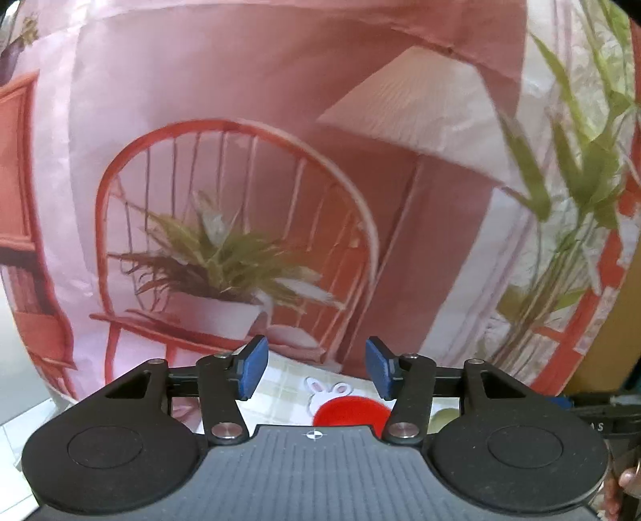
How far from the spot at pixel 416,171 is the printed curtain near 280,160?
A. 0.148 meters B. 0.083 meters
A
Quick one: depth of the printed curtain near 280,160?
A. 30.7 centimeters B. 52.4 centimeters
A
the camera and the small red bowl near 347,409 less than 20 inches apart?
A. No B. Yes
B
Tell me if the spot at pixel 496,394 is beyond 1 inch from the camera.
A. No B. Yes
B
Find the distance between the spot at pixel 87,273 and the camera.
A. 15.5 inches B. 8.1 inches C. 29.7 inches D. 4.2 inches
A
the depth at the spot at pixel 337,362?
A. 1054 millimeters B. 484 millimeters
B
